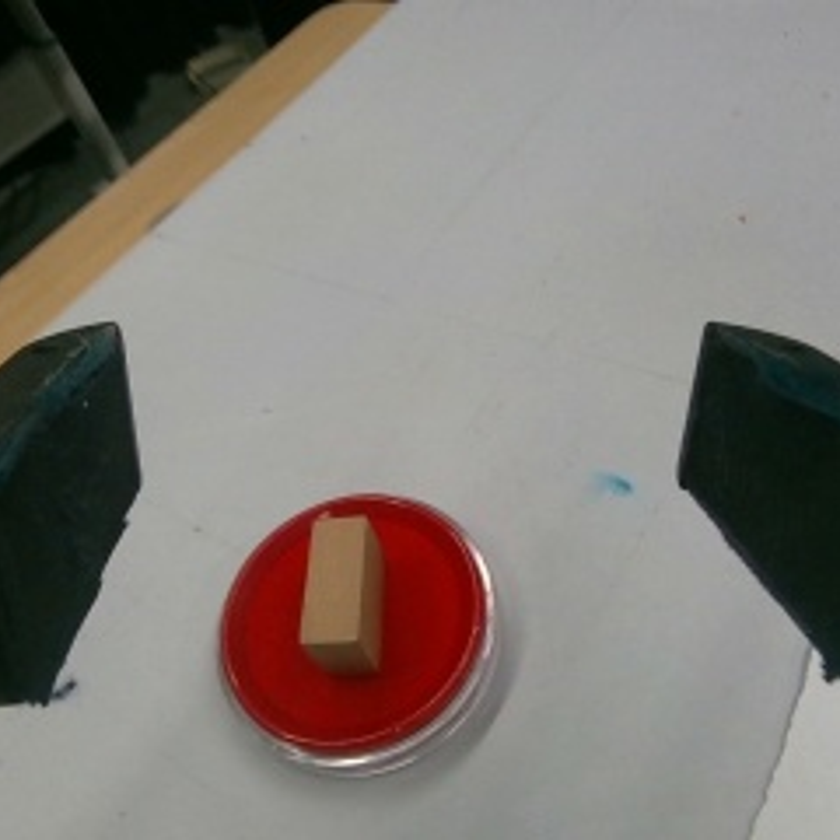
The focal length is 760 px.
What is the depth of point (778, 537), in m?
0.089
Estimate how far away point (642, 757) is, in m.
0.182
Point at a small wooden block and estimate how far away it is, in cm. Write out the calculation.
Location: (337, 621)
Edge pixels: (339, 673), (346, 519)
Apparent span = √((346 − 339)² + (673 − 519)²) = 154 px
Actual span ≈ 3.9 cm
Distance = focal length × actual span / apparent span = 760 × 3.9 / 154 = 19.2 cm
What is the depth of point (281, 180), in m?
0.388
